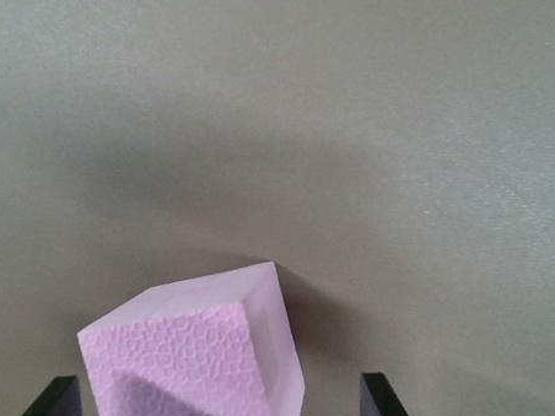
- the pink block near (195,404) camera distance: 15.5 cm
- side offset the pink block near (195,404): Left: 0.8 cm
